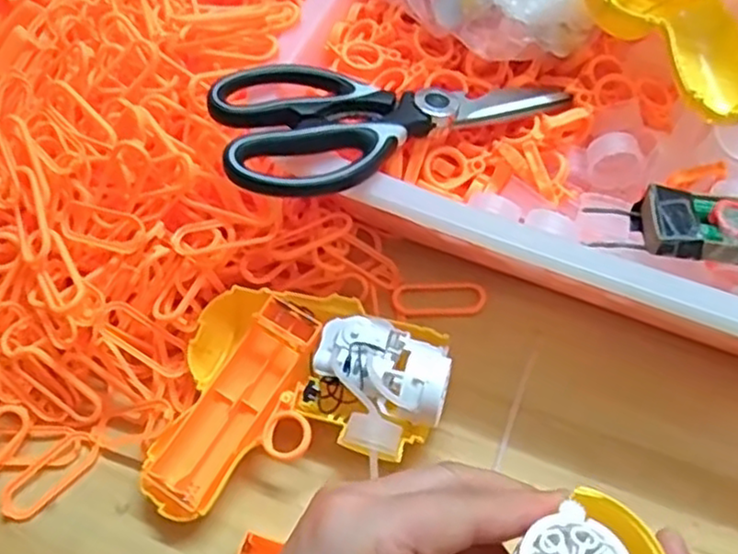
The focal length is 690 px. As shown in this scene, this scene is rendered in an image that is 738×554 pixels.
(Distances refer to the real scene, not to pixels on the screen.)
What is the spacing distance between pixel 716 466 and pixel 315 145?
255 millimetres

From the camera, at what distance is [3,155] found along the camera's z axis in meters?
0.37

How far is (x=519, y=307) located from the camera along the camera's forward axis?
0.40 m

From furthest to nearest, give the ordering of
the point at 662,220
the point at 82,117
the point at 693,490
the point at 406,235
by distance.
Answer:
the point at 406,235 → the point at 82,117 → the point at 693,490 → the point at 662,220

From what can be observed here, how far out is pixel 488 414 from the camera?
36.7 cm

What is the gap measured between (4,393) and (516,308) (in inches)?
11.16

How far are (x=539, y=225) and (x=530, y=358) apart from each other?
0.268 feet

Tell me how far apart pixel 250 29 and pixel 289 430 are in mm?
212

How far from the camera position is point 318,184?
312mm

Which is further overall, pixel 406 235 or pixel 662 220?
pixel 406 235

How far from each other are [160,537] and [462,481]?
0.577ft

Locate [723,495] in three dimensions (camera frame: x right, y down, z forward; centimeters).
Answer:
(17.5, 10.8, 33.9)

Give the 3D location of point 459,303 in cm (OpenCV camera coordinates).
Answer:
(5.2, 1.5, 40.0)

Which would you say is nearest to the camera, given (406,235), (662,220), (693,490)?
(662,220)

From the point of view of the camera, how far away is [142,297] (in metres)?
0.37

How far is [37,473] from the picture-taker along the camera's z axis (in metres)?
0.37

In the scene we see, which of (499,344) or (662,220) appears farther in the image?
(499,344)

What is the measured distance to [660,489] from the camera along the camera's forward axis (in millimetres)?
346

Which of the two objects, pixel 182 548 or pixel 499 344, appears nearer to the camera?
pixel 182 548

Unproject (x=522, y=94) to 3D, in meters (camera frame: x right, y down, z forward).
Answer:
(0.084, -0.100, 0.379)

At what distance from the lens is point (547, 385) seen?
0.37 metres

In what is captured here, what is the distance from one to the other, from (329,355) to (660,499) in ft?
0.59

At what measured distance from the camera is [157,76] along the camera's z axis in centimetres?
37.3
